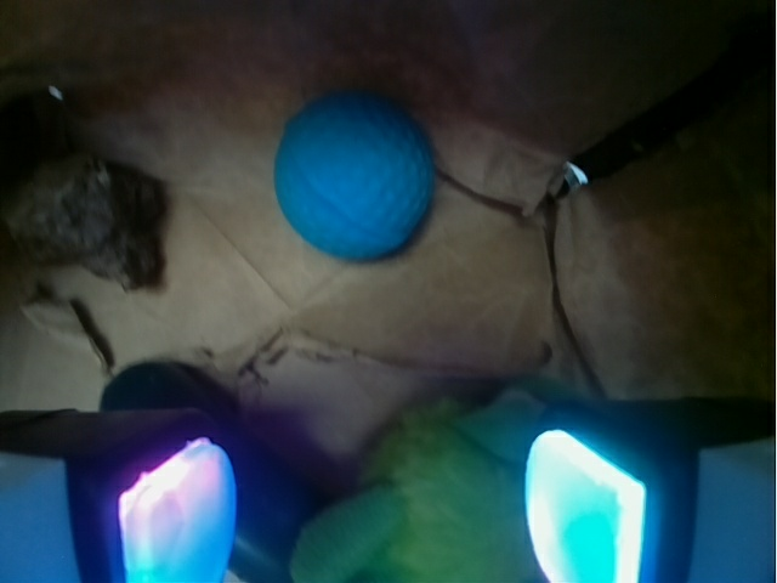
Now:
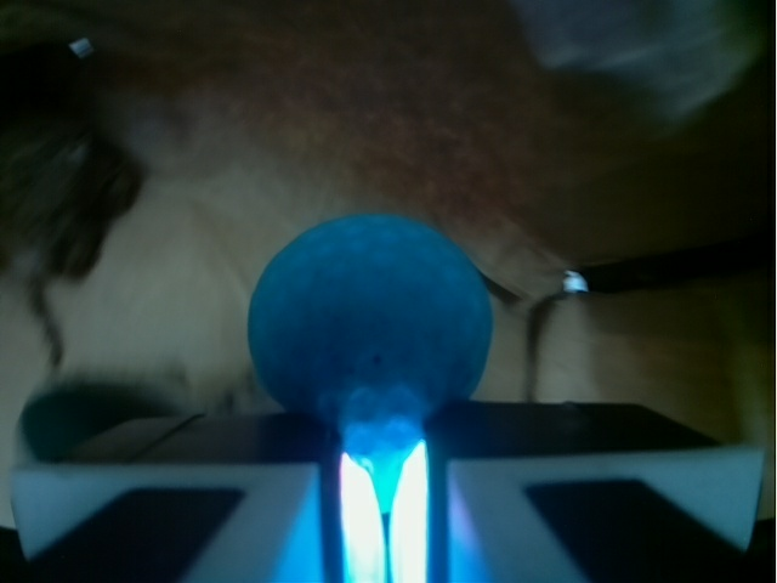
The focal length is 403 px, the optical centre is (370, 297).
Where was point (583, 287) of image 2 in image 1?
[583, 178]
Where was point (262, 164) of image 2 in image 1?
[239, 145]
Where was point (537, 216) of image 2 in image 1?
[508, 115]
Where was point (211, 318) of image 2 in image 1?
[225, 295]
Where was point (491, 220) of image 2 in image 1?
[469, 134]
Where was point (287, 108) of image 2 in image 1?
[240, 85]
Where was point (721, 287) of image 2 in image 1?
[714, 133]
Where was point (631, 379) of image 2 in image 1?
[657, 265]
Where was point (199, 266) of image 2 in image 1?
[206, 252]
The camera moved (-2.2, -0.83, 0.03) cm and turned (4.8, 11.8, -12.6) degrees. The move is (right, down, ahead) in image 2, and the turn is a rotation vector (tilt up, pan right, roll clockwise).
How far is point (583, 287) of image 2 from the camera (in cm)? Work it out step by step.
Match in image 1: (583, 178)
Lens distortion: small
Corrected for the turn = (583, 178) rotated by (-4.8, -11.8, 12.6) degrees = (499, 258)
Disparity in x = 499 - 583 = -84 px
Pixels from centre = 499 - 370 = 129 px
Depth = (focal length × move right - pixels from centre × move ahead) / disparity = (403 × (-2.2) - 129 × 0.03) / (-84) = (-886.6 - 3.87) / (-84) = -890.47 / (-84) = 10.6 cm
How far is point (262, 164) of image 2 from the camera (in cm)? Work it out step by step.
Match in image 1: (239, 145)
Lens distortion: small
Corrected for the turn = (239, 145) rotated by (-4.8, -11.8, 12.6) degrees = (182, 136)
Disparity in x = 182 - 262 = -80 px
Pixels from centre = 182 - 370 = -188 px
Depth = (focal length × move right - pixels from centre × move ahead) / disparity = (403 × (-2.2) - (-188) × 0.03) / (-80) = (-886.6 - (-5.64)) / (-80) = -880.96 / (-80) = 11.0 cm
